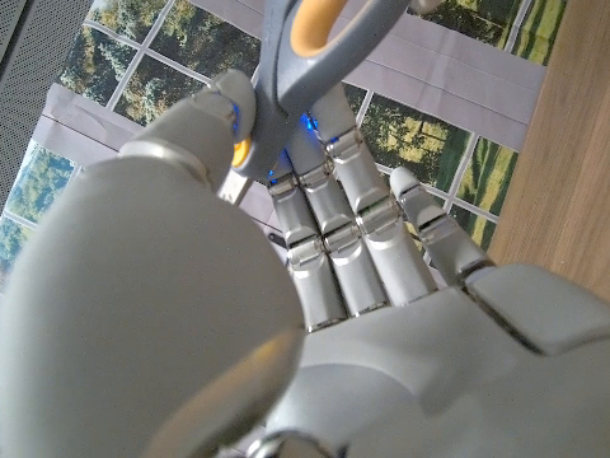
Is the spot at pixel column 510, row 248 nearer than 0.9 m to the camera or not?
yes
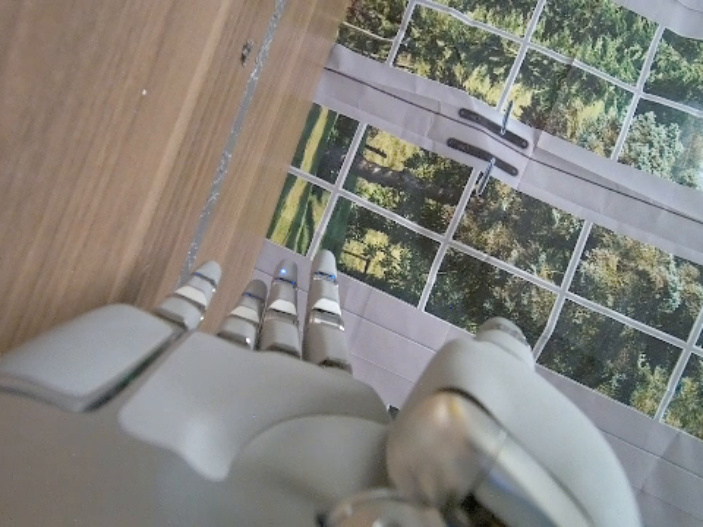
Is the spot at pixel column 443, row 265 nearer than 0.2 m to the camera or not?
no
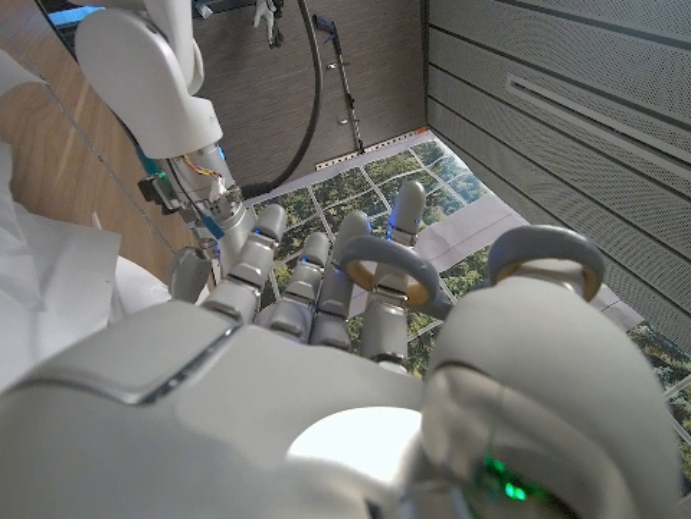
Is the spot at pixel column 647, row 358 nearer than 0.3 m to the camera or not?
no
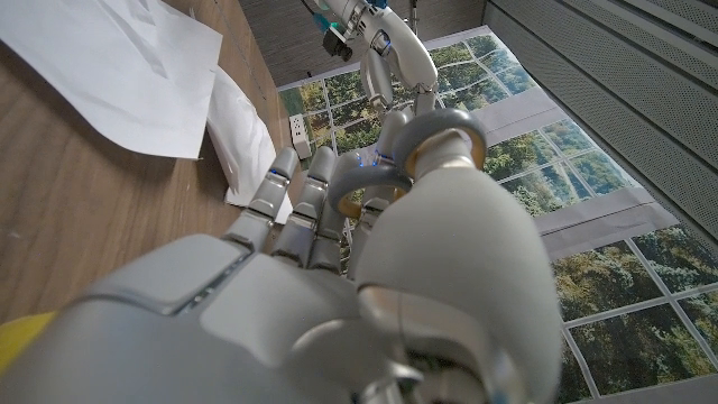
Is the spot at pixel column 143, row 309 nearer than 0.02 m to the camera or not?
no
